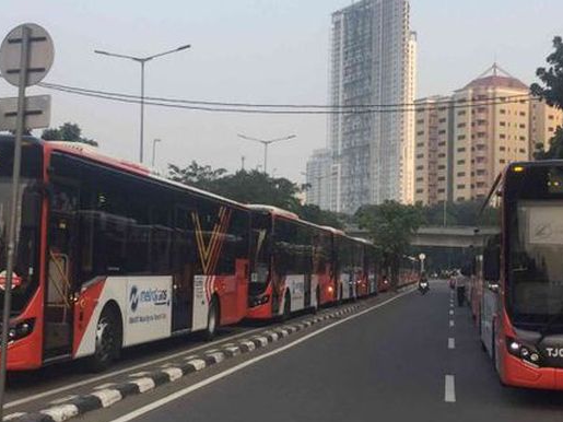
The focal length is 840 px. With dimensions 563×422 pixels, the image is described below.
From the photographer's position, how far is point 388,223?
6596cm

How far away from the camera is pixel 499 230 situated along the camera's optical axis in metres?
10.7

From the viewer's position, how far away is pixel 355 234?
75107 mm

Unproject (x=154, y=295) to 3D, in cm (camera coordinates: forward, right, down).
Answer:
(1431, -215, 144)

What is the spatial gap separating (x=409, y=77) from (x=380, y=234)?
24602mm

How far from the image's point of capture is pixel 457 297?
3802 centimetres

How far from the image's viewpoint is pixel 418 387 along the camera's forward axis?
11530 millimetres

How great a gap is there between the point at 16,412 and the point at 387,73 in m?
34.3

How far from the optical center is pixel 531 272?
9.83 metres

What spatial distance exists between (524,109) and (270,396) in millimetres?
44254

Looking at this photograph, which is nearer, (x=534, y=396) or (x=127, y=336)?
(x=534, y=396)

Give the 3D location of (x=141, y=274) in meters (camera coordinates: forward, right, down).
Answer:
(13.68, -2.27, 1.04)

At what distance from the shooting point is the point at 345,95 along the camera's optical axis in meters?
41.8

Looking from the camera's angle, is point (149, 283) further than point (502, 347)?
Yes

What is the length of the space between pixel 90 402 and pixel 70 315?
7.14 ft

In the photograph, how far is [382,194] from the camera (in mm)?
78984

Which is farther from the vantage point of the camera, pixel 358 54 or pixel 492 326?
pixel 358 54

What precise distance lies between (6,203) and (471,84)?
36.2 m

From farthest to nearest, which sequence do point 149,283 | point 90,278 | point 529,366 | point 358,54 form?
point 358,54
point 149,283
point 90,278
point 529,366

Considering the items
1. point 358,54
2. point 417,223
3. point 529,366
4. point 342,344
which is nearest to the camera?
point 529,366

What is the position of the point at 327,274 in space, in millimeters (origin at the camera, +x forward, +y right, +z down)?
(32486, 1774, 2469)

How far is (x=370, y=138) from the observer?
58717 mm

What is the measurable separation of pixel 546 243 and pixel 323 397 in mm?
3289
